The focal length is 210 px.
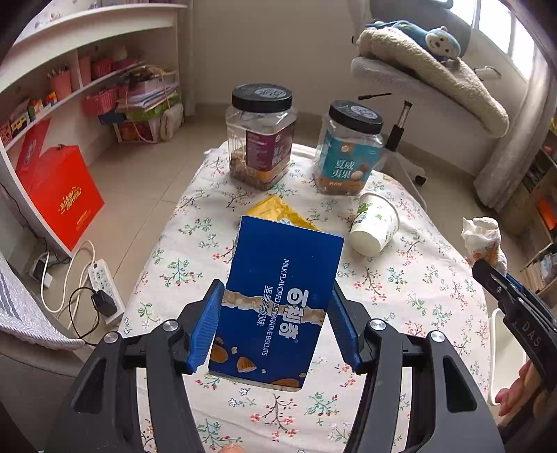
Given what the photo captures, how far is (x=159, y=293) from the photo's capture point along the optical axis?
245mm

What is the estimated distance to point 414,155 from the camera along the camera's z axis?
1.122 metres

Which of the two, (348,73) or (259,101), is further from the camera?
(348,73)

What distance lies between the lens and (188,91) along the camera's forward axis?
3.126 feet

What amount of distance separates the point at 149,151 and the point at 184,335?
113.1 centimetres

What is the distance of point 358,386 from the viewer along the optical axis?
0.194 m

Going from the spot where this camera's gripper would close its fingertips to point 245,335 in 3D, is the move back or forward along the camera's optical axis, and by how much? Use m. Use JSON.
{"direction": "back", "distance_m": 0.033}

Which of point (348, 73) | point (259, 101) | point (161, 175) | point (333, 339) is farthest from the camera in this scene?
point (348, 73)

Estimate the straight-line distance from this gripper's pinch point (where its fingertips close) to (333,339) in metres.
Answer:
0.161

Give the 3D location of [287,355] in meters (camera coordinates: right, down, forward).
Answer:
(0.007, 0.064, 0.097)

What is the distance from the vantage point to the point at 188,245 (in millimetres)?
295

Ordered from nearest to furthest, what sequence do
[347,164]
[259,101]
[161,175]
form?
[259,101], [347,164], [161,175]

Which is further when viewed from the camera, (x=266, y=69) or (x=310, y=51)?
(x=266, y=69)

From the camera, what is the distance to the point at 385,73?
399 mm

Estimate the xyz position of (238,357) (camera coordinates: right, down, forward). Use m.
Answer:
(-0.018, 0.065, 0.096)

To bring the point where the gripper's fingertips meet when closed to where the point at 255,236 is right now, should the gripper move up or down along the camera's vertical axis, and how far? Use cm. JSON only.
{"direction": "up", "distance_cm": 3.2}

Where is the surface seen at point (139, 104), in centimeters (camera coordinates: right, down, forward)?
(-61.5, -57.4, 70.9)

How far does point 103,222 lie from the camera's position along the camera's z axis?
24.39 inches

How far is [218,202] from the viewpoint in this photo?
0.350 metres

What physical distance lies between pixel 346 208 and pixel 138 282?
359 millimetres

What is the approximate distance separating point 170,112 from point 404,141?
1.367m

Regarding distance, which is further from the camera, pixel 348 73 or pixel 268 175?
pixel 348 73

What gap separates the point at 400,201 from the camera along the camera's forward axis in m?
0.406

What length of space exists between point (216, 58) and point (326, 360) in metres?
1.352

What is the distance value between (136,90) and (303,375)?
3.804ft

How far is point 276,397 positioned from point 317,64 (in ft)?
4.204

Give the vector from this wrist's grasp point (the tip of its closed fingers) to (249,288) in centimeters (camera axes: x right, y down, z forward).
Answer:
(-1.2, -0.7, -2.9)
